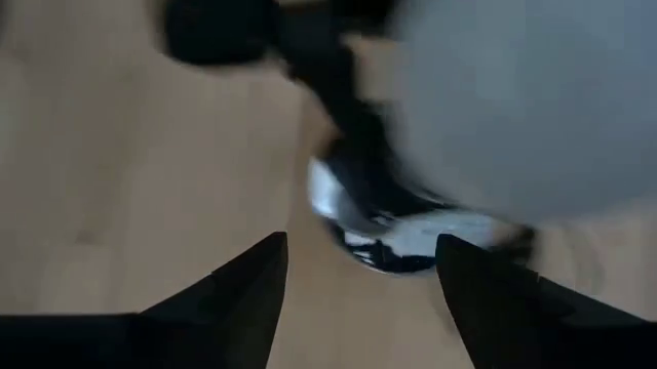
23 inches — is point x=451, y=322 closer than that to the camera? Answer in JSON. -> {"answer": true}
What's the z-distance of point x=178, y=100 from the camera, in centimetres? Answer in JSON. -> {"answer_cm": 26.6}
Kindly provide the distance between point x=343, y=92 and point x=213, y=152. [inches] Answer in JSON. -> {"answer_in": 6.8}
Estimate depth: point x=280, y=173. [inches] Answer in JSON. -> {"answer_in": 10.5}
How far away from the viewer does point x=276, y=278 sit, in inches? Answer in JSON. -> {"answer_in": 3.6}
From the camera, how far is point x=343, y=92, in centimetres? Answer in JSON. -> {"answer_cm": 12.3}
